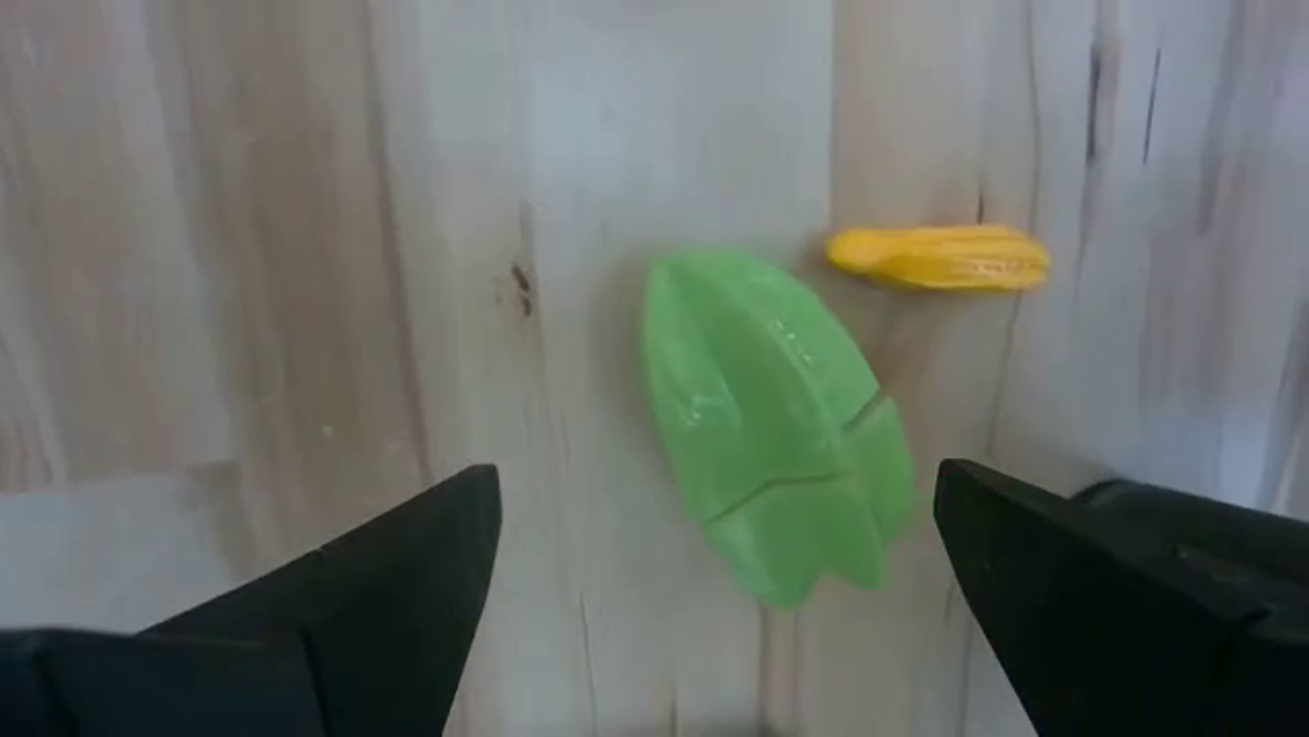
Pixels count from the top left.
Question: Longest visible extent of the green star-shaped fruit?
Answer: ~7.0 cm

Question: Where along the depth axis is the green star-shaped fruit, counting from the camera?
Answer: ~12.9 cm

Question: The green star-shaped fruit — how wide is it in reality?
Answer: ~4.6 cm

